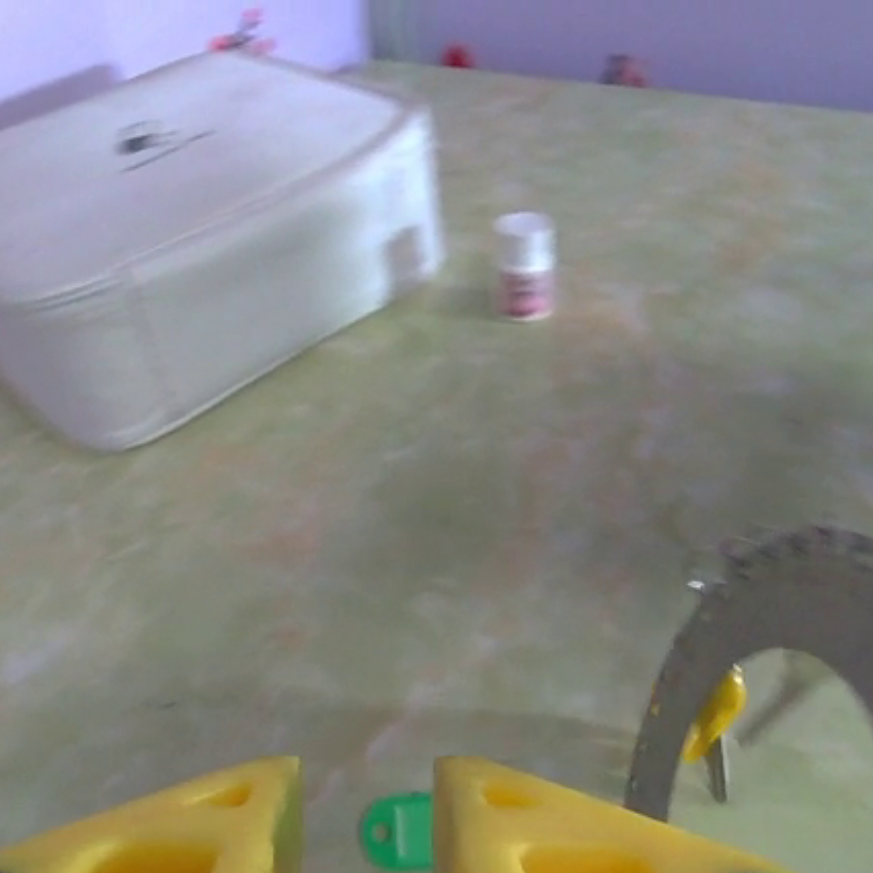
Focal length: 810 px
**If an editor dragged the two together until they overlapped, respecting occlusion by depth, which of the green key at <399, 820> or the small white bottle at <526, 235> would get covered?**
the small white bottle

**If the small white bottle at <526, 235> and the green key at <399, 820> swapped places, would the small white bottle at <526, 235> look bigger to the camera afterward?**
yes

